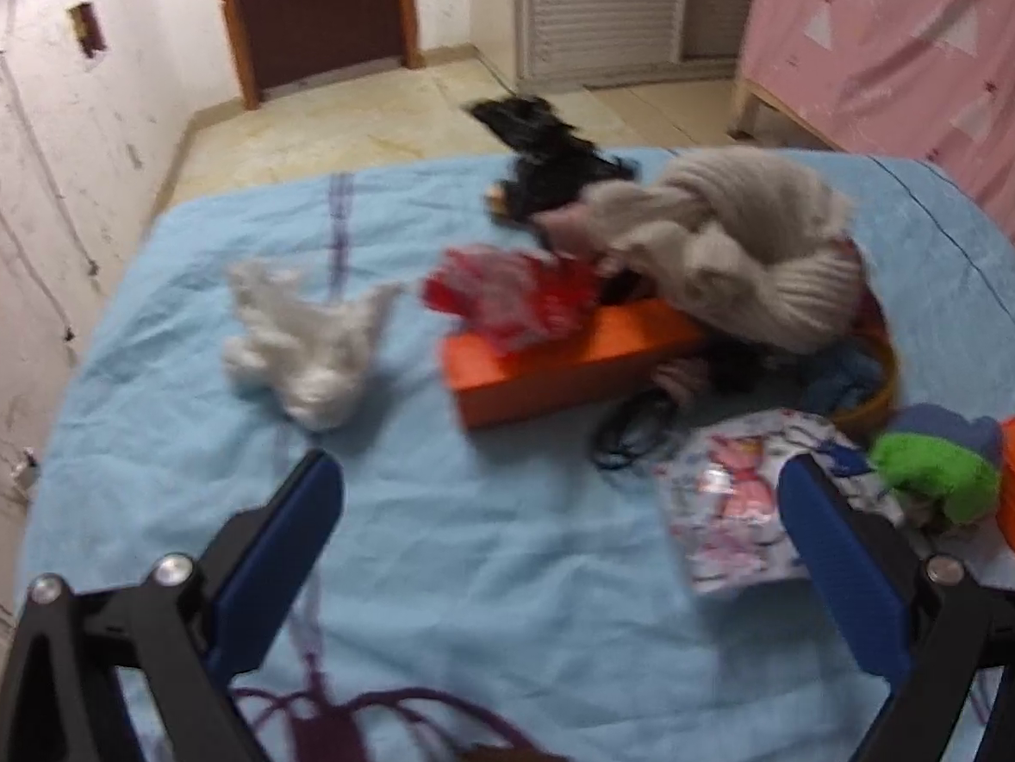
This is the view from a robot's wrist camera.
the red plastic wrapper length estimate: 6.4cm.
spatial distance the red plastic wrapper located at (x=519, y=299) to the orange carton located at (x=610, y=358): 3.6cm.
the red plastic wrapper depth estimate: 17.0cm.
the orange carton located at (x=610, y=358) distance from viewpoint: 17.7cm.
